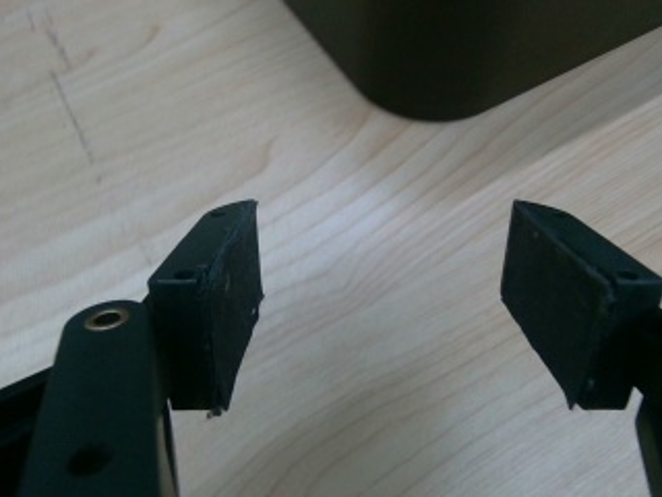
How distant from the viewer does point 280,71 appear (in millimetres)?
216

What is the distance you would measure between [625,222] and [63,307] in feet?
0.715

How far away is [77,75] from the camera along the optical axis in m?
0.218

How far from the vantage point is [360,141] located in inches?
7.72

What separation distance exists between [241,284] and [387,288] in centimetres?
8.3

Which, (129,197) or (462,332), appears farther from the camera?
(129,197)

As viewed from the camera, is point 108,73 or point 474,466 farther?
point 108,73

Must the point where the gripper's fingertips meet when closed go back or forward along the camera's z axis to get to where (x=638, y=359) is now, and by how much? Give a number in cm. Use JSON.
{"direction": "back", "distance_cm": 3.8}

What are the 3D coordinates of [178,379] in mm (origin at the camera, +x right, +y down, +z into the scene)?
(-27, 23, 80)

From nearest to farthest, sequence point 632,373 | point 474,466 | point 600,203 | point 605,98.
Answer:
point 632,373
point 474,466
point 600,203
point 605,98

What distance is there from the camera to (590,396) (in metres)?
0.078

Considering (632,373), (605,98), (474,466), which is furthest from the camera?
(605,98)

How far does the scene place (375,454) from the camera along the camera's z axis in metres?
0.141

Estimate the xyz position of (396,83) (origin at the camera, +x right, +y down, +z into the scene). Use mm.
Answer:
(28, -69, 187)

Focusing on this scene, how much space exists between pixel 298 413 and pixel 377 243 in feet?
0.223

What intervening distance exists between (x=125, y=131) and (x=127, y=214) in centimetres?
4.4

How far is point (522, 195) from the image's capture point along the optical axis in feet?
0.595

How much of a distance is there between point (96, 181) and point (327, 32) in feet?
0.399

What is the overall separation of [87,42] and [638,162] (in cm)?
26.6

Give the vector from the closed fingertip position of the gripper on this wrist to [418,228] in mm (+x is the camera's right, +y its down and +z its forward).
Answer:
(20, -10, 65)

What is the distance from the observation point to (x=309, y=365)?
0.154 meters

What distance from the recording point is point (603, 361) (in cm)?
7.5

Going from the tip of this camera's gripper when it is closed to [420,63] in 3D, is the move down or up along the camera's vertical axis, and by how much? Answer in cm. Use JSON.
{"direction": "up", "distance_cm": 7.4}

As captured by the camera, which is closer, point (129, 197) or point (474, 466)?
point (474, 466)

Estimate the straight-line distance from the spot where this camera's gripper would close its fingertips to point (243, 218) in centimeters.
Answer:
3.7

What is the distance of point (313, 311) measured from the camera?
6.40 inches

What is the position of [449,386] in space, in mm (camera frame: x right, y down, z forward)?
(40, 46, 149)
